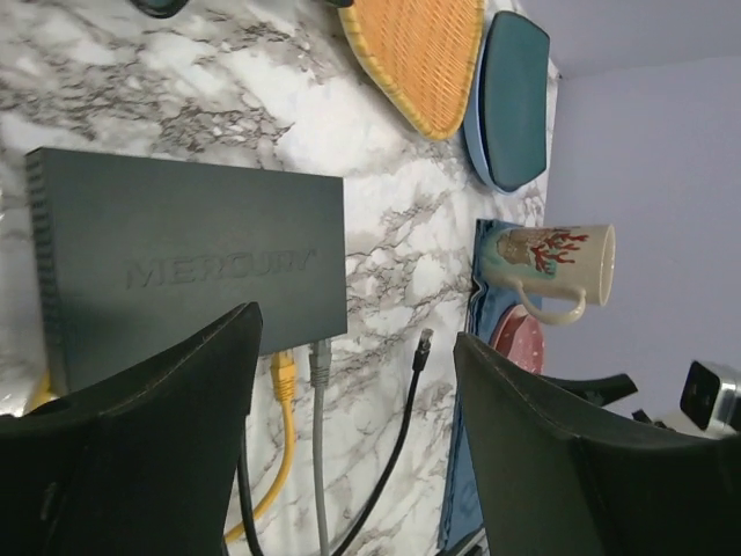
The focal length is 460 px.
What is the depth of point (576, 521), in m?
0.063
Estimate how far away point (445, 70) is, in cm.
41.8
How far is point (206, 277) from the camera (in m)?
0.215
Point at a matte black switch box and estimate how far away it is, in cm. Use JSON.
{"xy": [153, 246], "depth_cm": 19.4}
